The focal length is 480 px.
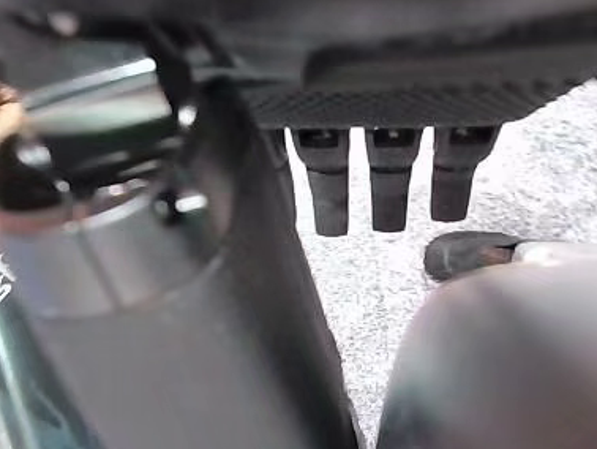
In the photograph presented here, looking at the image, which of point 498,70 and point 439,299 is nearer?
point 498,70

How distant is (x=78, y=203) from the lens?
0.056m

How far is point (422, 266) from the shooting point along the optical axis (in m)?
0.588

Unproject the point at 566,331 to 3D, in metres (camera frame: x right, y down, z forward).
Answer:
(0.049, 0.019, 0.081)

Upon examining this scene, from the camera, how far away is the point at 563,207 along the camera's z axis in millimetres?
568

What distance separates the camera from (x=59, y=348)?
63mm

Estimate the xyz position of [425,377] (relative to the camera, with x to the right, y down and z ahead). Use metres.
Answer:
(0.025, 0.031, 0.092)

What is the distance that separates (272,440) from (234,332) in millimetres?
21

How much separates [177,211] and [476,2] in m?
0.040

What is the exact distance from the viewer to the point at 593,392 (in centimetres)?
7.0

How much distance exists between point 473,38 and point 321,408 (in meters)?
0.059

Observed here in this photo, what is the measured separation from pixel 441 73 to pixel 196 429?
59mm

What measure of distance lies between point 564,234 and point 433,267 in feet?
0.565

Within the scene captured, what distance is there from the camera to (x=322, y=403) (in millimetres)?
78

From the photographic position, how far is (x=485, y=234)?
539mm

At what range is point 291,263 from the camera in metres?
0.071

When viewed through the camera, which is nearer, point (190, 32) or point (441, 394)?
point (190, 32)

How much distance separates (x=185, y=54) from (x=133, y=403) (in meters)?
0.046

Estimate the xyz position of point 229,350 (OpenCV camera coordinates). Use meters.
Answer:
(-0.009, 0.017, 0.064)

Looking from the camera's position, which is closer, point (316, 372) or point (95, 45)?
point (95, 45)

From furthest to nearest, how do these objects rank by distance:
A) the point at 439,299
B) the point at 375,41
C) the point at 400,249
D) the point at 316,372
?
the point at 400,249, the point at 439,299, the point at 316,372, the point at 375,41

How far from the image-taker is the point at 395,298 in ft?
1.985

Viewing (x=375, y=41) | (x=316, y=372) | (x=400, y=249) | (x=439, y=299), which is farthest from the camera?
(x=400, y=249)
